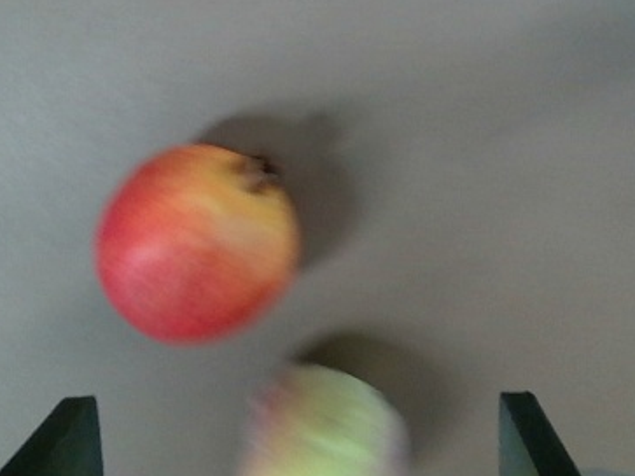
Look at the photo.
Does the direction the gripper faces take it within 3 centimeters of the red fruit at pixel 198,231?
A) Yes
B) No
B
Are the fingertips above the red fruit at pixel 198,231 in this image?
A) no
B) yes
A
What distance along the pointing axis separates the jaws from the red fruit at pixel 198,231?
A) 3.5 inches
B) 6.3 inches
A
